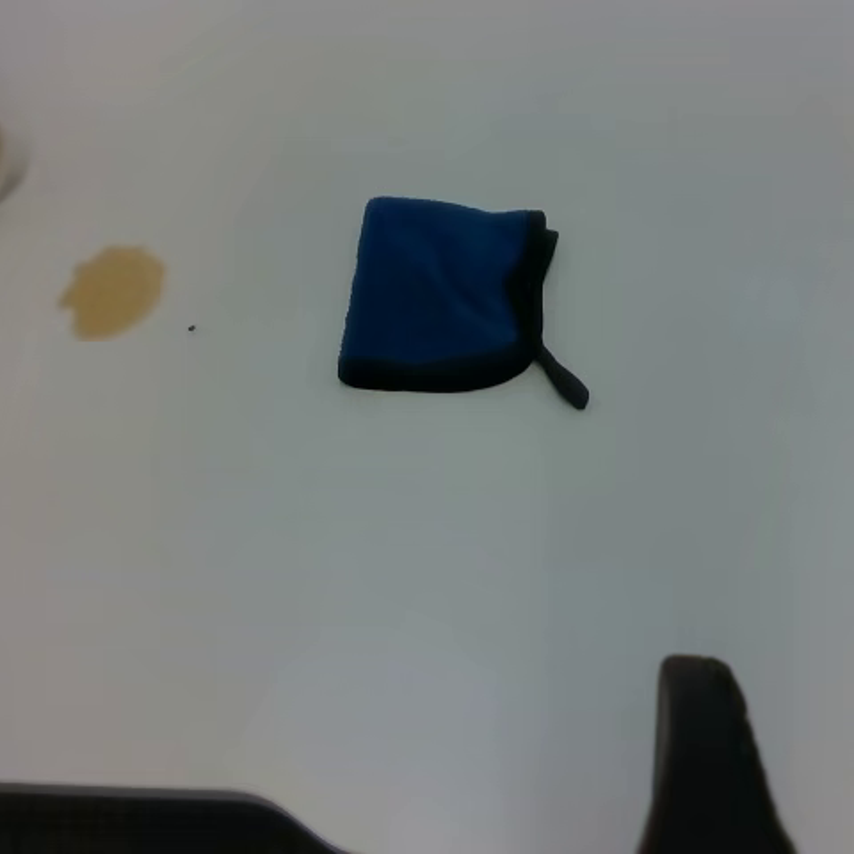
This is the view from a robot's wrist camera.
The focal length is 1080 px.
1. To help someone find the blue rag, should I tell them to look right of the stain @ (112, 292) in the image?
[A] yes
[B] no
[A]
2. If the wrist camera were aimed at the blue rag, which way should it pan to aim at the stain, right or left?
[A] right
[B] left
[B]
